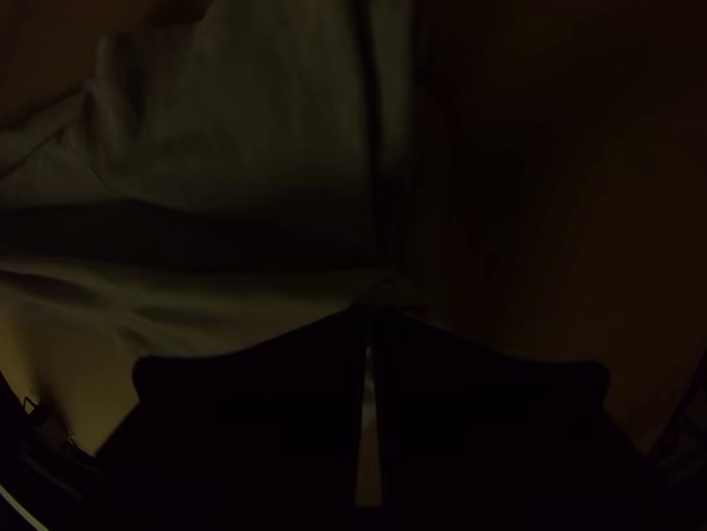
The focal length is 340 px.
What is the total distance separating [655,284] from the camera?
16.7 centimetres

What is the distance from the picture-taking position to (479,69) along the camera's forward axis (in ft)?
0.379

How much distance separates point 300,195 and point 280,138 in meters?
0.025

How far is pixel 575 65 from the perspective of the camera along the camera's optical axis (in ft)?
0.406

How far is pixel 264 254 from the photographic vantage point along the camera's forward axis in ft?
0.491

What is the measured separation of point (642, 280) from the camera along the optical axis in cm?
16.7

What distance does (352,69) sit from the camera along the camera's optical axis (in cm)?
10.7

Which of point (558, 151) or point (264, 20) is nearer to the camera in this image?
point (264, 20)

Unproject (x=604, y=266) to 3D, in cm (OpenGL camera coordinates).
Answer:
(15.4, -0.6, -16.7)

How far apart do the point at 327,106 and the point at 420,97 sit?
35 mm

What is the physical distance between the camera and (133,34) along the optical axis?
4.10 inches

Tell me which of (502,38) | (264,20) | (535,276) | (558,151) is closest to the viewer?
(264,20)

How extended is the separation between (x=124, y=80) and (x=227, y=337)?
143 mm

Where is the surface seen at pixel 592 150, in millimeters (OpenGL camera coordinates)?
(129, 58, -141)

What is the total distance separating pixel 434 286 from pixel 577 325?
120 mm

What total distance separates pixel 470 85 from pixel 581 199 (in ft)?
0.311

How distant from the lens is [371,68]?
10.7 centimetres

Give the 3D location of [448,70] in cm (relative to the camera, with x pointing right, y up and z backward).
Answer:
(3.6, 7.5, -11.1)

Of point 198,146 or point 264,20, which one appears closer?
point 264,20

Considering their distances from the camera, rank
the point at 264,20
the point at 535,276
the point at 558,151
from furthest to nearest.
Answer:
the point at 535,276, the point at 558,151, the point at 264,20

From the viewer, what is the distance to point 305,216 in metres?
0.139

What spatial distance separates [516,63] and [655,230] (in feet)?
0.467

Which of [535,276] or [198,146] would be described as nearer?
[198,146]
